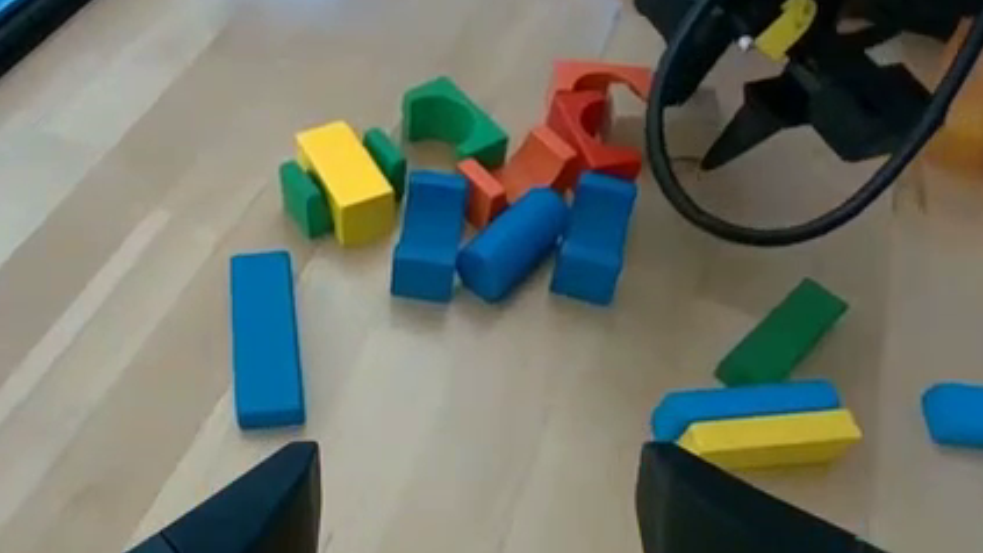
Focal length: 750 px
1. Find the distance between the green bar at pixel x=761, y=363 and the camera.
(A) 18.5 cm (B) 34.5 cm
B
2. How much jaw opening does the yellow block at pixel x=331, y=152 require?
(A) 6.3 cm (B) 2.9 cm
B
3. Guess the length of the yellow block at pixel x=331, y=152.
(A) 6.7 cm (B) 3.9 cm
A
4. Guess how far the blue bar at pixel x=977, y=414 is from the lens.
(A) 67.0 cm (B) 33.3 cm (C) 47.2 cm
B
